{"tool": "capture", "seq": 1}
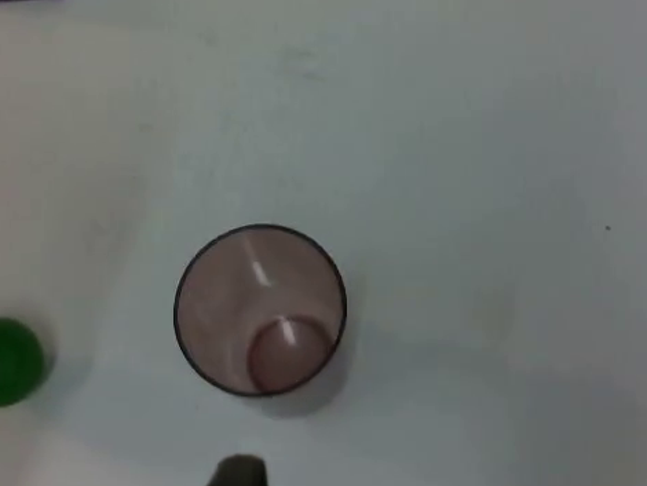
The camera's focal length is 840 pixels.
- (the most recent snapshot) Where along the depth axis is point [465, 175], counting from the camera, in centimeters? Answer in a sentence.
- The depth of point [465, 175] is 44.6 centimetres.
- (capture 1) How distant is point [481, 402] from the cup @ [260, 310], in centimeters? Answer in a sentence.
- A straight line from the cup @ [260, 310] to point [481, 402] would be 11.6 centimetres long.
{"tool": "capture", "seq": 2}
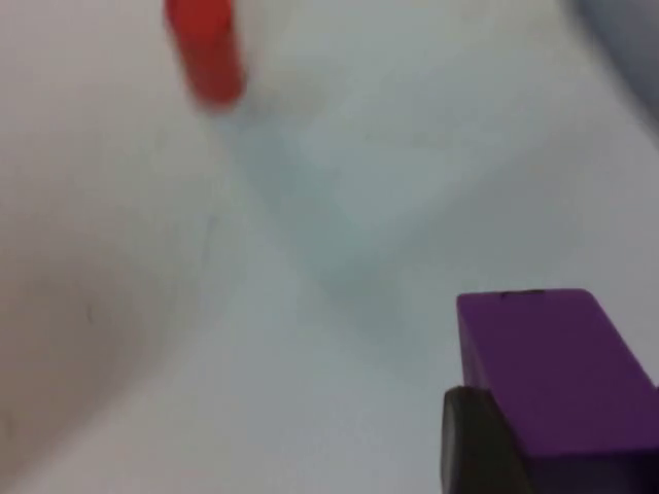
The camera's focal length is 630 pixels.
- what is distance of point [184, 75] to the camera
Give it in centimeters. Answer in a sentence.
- Looking through the camera, point [184, 75] is about 31.1 centimetres away.
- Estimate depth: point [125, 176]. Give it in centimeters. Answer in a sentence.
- The distance from the camera to point [125, 176] is 30.3 centimetres.
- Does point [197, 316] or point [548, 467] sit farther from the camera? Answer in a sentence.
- When point [197, 316] and point [548, 467] are compared by camera distance, the farther is point [197, 316].
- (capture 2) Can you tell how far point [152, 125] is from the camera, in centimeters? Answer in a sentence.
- Point [152, 125] has a depth from the camera of 30.7 centimetres.
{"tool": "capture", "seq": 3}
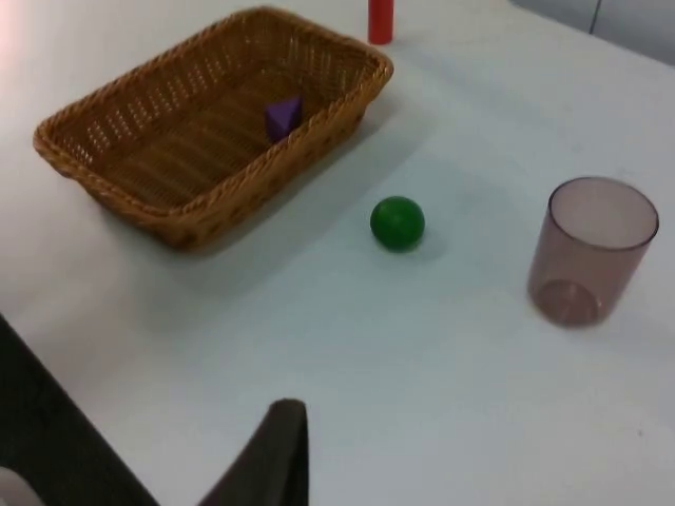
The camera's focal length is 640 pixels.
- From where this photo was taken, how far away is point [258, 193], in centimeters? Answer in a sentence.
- Relative to the camera, point [258, 193] sits at a depth of 55.0 centimetres.
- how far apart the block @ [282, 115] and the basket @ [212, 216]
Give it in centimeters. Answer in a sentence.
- Taking depth into account, the block @ [282, 115] and the basket @ [212, 216] are 13.9 centimetres apart.
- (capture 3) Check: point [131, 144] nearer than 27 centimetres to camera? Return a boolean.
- false
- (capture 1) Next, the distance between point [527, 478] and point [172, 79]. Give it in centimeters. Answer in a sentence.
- Measured in 3D, the distance from point [527, 478] to point [172, 79] is 28.7 centimetres.
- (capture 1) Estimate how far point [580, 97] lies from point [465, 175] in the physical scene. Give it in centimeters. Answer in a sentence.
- The straight-line distance between point [465, 175] and point [580, 97] is 7.5 centimetres.
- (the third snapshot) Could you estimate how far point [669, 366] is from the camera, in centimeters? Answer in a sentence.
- In camera coordinates, point [669, 366] has a depth of 45.5 centimetres.
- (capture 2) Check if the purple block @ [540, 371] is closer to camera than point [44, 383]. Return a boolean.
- true
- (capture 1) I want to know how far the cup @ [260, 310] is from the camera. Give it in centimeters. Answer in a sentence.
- The cup @ [260, 310] has a depth from the camera of 41.6 centimetres.
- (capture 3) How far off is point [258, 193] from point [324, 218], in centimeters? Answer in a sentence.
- The actual distance between point [324, 218] and point [258, 193] is close to 6.0 centimetres.
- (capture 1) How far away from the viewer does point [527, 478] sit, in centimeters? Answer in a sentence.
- The camera sees point [527, 478] at a depth of 38.7 centimetres.
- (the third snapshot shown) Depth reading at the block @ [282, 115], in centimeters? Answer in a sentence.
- Seen from the camera, the block @ [282, 115] lies at a depth of 59.3 centimetres.
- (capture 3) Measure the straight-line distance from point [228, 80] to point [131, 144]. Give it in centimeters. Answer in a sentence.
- The distance from point [228, 80] to point [131, 144] is 13.1 centimetres.
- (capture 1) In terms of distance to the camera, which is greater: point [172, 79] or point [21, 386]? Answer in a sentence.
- Between point [172, 79] and point [21, 386], the one lying at greater depth is point [172, 79].
